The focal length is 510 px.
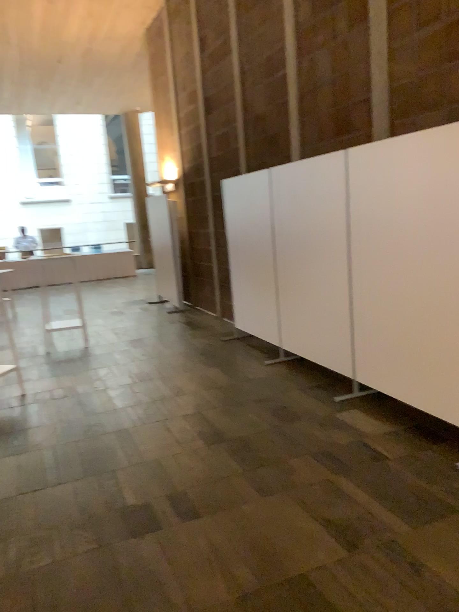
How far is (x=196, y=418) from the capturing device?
154 inches

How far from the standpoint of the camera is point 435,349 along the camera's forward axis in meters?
3.18

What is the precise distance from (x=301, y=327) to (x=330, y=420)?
127cm

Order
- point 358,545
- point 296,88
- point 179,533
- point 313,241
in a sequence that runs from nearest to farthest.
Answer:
point 358,545 < point 179,533 < point 313,241 < point 296,88

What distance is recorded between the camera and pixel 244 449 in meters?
3.34

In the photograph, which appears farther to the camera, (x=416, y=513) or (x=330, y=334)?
(x=330, y=334)

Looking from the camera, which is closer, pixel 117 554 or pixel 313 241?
pixel 117 554

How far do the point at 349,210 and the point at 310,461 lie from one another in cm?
185

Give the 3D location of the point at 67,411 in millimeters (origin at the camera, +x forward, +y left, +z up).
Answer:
(4285, 1374, -899)

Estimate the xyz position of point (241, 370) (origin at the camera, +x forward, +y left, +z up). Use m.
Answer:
(5.00, -0.11, -0.65)

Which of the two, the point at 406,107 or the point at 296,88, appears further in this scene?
the point at 296,88

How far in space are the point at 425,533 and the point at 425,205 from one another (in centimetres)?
183

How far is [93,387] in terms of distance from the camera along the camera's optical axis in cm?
481

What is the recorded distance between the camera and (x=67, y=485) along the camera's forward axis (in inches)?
121

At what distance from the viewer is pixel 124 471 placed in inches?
126

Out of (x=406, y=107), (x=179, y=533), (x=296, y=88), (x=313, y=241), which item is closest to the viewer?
(x=179, y=533)

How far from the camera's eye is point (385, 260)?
11.5ft

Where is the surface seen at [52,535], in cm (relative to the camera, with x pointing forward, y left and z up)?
(258, 90, -117)

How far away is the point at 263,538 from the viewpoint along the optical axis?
242cm

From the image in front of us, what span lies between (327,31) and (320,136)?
2.67 ft

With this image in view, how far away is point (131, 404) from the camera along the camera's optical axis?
4324mm

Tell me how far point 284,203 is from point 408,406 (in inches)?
83.3

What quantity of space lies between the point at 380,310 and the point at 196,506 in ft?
6.13
